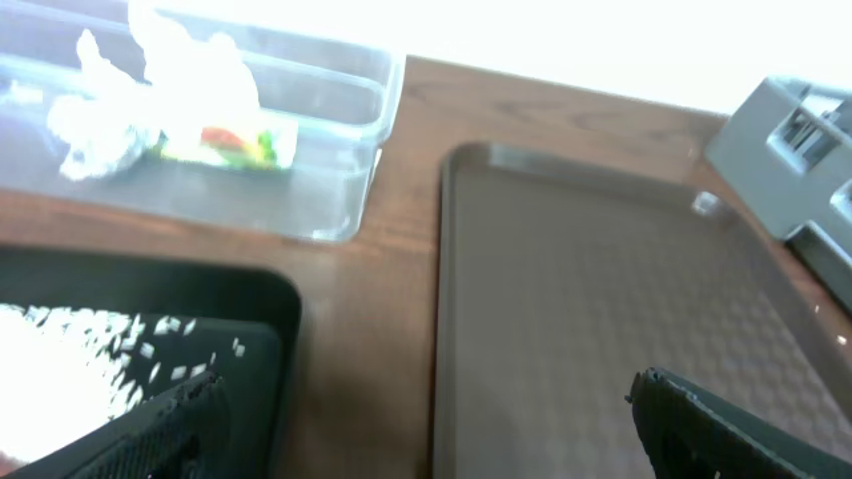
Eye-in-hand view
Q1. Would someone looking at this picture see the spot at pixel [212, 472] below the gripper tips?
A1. Yep

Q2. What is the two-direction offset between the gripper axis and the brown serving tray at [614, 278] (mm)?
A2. 146 mm right, then 104 mm down

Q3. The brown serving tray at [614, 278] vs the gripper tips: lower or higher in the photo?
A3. Higher

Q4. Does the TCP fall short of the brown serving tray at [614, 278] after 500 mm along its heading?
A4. Nope

